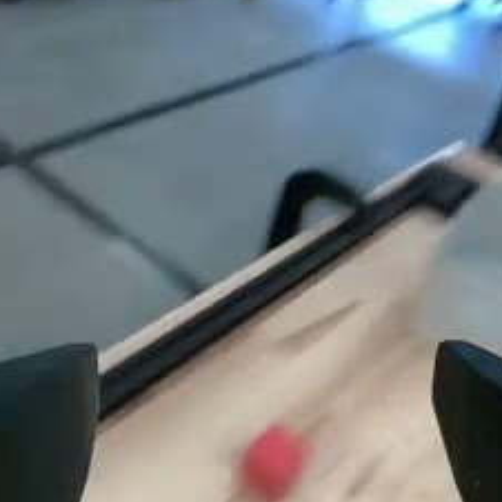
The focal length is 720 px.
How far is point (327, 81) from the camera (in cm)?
329.1
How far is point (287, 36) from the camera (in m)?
3.657
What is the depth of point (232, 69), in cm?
322.3
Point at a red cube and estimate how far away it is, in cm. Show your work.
Pixel: (269, 463)
Edge pixels: (251, 491), (296, 436)
Apparent size = sqrt((296 - 251)^2 + (491 - 436)^2) = 71 px
Real size: about 4.5 cm
Distance from the camera = focal length * real size / apparent size = 720 * 4.5 / 71 = 45.6 cm
